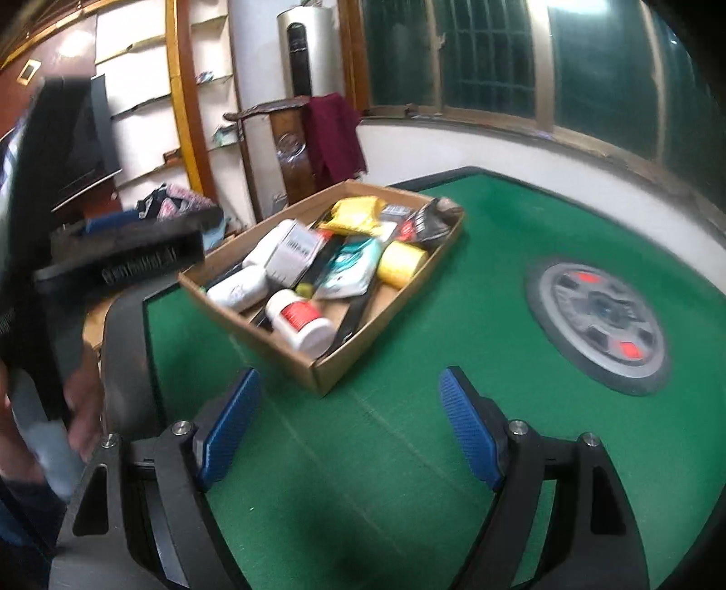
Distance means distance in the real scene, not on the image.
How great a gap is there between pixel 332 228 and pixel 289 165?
84.0cm

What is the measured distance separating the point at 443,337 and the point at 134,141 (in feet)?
6.420

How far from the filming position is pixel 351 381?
193 millimetres

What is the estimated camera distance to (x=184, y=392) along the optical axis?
0.622 ft

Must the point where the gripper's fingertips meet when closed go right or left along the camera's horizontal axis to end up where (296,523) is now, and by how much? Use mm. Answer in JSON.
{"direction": "left", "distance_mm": 30}

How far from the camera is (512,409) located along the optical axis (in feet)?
0.519

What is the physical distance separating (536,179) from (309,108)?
1061 mm

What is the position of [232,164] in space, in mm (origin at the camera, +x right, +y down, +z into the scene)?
(-795, -932, 1647)

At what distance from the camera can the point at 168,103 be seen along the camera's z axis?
115.4 cm

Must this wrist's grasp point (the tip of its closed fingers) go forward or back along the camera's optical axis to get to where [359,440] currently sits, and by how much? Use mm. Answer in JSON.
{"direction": "forward", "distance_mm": 28}

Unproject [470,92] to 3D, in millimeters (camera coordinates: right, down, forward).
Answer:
(706, -1201, 1180)

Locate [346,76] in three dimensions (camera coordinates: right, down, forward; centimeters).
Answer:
(-1.2, -152.9, 147.9)

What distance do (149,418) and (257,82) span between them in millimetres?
2013

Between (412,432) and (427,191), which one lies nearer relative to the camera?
(412,432)

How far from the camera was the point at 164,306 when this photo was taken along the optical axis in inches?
11.10

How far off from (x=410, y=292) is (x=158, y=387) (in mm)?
238

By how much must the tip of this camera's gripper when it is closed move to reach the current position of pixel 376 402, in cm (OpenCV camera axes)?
(1.8, 3.2, 4.9)

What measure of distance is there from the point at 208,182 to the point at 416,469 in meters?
1.899

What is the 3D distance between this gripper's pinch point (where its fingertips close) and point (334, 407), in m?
0.061

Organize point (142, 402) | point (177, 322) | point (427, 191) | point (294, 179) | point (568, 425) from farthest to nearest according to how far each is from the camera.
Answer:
point (294, 179)
point (427, 191)
point (177, 322)
point (142, 402)
point (568, 425)

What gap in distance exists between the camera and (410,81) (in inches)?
52.97

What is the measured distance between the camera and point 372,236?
0.902 feet

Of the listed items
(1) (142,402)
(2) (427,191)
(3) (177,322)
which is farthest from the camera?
(2) (427,191)

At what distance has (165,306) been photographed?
281 mm

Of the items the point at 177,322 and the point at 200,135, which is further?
the point at 200,135

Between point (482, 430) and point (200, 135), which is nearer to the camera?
point (482, 430)

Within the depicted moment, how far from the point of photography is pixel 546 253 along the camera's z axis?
0.312 meters
